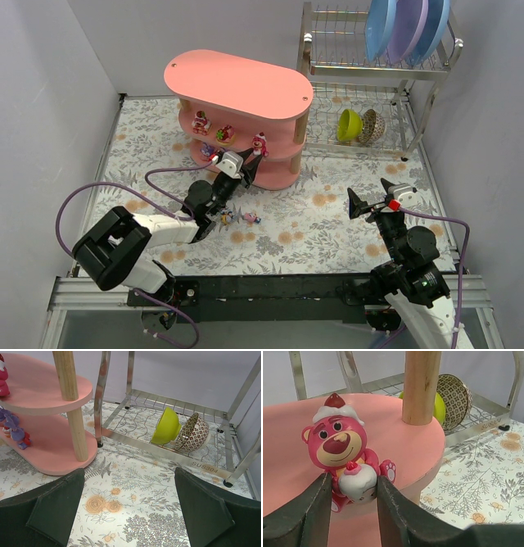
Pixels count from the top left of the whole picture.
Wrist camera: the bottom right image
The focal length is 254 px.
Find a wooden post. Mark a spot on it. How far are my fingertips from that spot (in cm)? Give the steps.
Where the fingertips would meet: at (354, 480), depth ≈ 14.9 cm
Wooden post: at (425, 357), depth ≈ 20.6 cm
Forward = object depth - fingertip depth = 20.6 - 14.9 = 5.7 cm
Right of the fingertips ≈ 5.7 cm
Down from the fingertips ≈ -9.3 cm
Total distance = sqrt(forward^2 + right^2 + down^2) = sqrt(5.7^2 + 5.7^2 + (-9.3)^2) = 12.3 cm
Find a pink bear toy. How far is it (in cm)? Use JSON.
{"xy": [339, 444], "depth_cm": 14.1}
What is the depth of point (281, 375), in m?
0.60
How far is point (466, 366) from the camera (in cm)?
71.5
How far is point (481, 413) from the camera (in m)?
0.60
